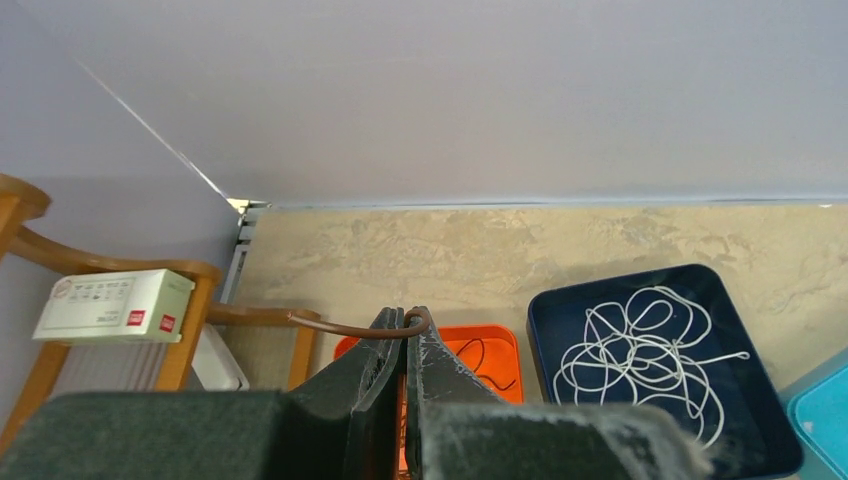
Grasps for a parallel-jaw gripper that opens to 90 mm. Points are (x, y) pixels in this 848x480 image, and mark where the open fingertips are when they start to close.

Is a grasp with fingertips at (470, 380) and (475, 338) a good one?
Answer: No

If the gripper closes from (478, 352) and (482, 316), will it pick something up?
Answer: Yes

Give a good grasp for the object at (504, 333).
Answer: [[478, 359], [486, 310]]

